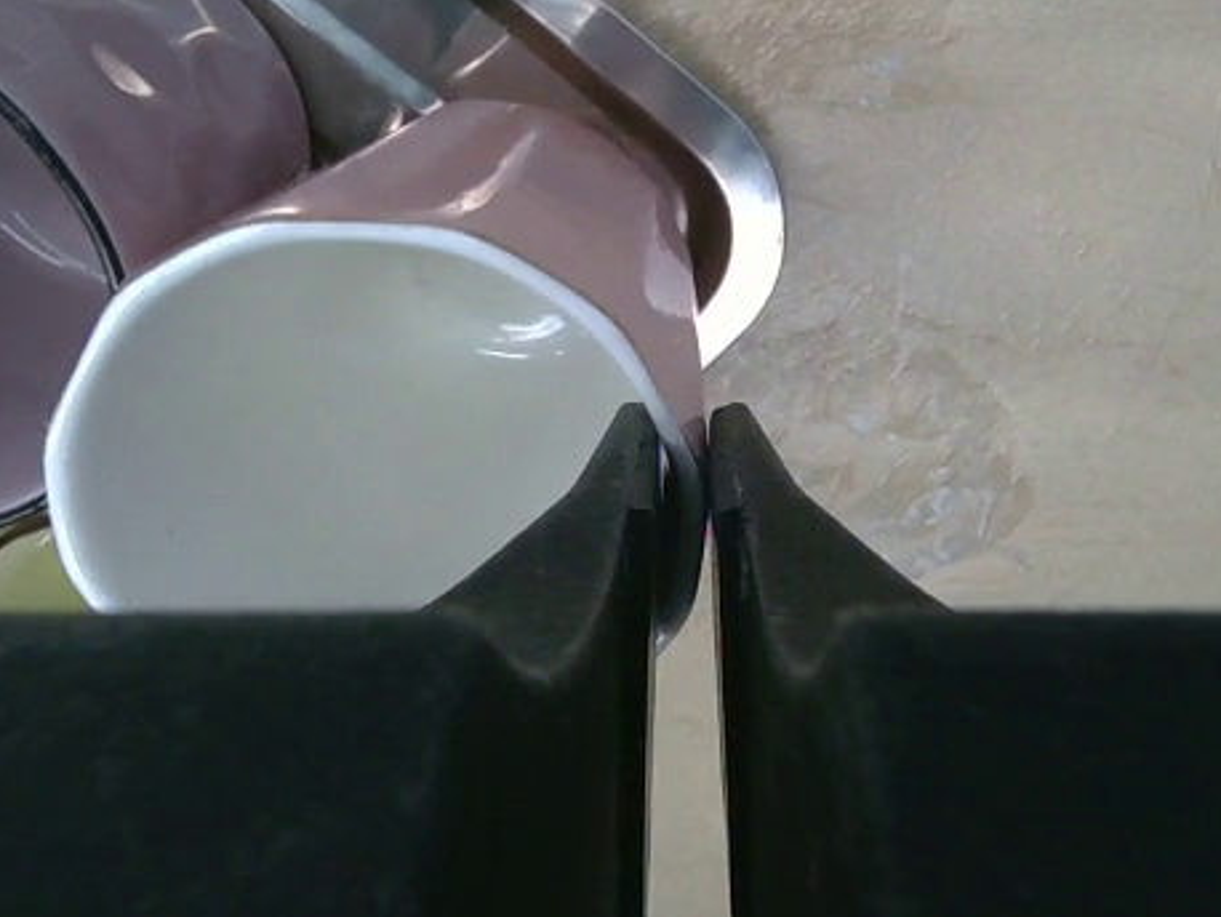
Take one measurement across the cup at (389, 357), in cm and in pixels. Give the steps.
True span ≈ 8.0 cm
Edge pixels: (86, 350), (699, 365)
Span in pixels = sqrt((699 - 86)^2 + (365 - 350)^2) = 613 px
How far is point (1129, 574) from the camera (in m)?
0.277
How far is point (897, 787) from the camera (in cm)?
3.1
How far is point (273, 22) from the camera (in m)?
0.218
